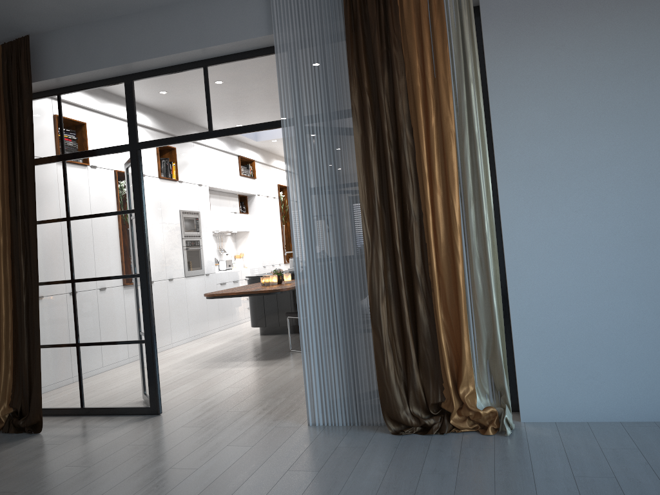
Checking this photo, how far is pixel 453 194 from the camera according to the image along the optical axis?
3.52 m

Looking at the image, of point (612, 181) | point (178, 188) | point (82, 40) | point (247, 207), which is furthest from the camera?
point (247, 207)

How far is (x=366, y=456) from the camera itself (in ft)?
10.5

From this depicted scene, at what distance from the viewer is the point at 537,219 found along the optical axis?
3.51 meters

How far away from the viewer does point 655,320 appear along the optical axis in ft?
10.9

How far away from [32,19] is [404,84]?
284 centimetres

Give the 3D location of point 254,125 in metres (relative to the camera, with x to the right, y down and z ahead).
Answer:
(-0.56, -0.80, 4.26)

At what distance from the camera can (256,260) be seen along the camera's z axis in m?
11.4

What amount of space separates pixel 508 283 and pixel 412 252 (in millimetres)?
624

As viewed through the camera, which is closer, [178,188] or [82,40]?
[82,40]

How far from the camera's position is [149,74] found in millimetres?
4502

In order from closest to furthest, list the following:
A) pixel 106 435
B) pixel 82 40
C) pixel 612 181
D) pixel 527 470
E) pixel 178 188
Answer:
pixel 527 470 → pixel 612 181 → pixel 106 435 → pixel 82 40 → pixel 178 188

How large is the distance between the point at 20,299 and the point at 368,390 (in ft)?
9.17

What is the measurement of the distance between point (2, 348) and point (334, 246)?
8.99 feet

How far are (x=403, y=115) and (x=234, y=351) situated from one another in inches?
177

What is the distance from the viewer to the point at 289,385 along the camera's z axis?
509 centimetres

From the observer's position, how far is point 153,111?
177 inches

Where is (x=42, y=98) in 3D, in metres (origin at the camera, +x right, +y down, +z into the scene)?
(-2.41, -1.13, 4.79)

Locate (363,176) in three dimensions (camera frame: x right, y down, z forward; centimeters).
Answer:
(21, -35, 363)

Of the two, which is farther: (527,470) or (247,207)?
(247,207)

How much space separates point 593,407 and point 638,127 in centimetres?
168

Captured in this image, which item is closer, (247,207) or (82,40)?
(82,40)

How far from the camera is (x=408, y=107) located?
366 cm
